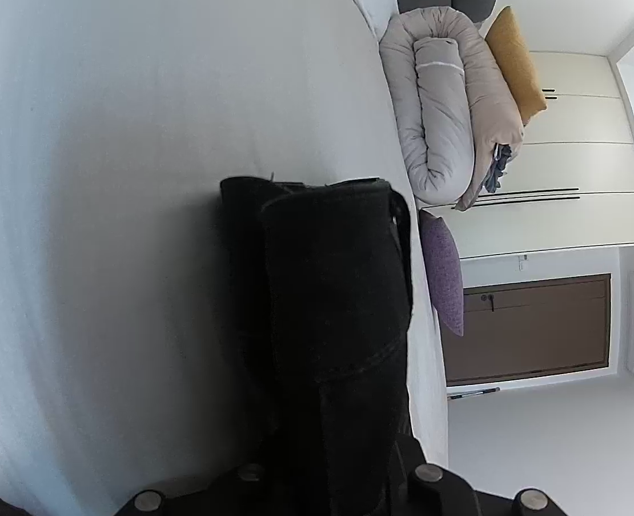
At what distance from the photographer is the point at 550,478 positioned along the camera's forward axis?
6.008ft

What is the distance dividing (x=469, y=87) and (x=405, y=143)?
31.9 cm

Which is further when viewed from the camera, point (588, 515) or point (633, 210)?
point (633, 210)

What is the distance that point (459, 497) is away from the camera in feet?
0.187

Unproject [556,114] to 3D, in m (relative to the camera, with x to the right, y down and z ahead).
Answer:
(2.125, -1.426, 2.520)

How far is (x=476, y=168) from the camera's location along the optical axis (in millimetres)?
1130

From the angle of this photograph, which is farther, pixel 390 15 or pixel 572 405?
pixel 572 405

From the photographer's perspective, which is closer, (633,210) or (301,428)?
(301,428)

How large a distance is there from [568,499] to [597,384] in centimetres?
194.7

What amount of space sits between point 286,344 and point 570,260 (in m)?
3.974

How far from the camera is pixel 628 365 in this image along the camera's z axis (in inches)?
105.56

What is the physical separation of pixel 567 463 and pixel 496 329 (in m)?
1.667

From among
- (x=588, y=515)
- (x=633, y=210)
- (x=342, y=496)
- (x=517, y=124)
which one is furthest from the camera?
(x=633, y=210)

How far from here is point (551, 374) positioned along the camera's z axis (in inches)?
125.59

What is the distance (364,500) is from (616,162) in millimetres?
3666

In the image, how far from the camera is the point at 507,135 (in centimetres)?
95.9

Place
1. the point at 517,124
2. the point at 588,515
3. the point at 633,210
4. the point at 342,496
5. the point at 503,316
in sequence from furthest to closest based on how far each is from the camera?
the point at 503,316 → the point at 633,210 → the point at 588,515 → the point at 517,124 → the point at 342,496

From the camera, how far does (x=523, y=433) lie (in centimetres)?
253.4

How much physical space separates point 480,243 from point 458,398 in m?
1.797

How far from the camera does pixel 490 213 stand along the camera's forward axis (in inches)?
110.78

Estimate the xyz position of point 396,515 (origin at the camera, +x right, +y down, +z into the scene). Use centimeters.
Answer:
(1.6, 5.3, 5.9)

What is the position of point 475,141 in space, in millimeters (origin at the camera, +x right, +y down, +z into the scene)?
(506, -401, 1041)

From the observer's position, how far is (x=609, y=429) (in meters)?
2.108
